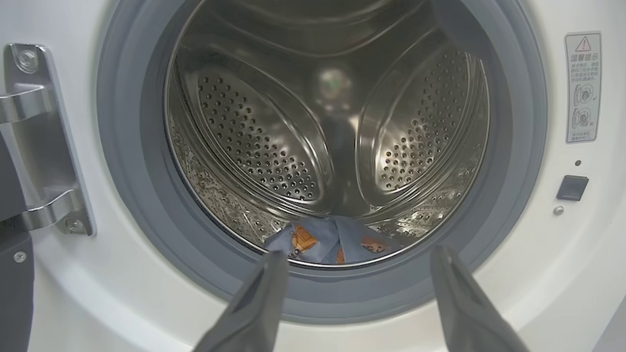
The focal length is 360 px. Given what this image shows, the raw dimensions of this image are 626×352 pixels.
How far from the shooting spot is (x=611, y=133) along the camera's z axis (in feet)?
0.773

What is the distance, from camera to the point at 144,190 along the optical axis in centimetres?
27.5

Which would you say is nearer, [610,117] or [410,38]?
[610,117]

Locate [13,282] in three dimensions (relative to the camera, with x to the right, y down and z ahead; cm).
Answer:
(-18.4, 6.6, 24.0)

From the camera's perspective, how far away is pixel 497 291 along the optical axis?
30.8 cm

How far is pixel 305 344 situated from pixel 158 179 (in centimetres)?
20.2

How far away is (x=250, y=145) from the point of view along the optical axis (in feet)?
1.794

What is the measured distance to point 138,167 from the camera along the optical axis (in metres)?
0.266

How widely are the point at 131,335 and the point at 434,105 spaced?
0.464 metres

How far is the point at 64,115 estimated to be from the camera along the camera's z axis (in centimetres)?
24.8

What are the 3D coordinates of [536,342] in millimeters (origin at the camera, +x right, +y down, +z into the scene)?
(215, 161, 310)

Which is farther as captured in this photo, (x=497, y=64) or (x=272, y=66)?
(x=272, y=66)

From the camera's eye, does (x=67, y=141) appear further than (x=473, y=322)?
Yes

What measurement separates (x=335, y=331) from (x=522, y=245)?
0.190m

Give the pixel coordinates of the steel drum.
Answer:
[333,119]

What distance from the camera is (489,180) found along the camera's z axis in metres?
0.284

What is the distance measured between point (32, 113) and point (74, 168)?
1.69 inches

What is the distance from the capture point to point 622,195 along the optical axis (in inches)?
9.61
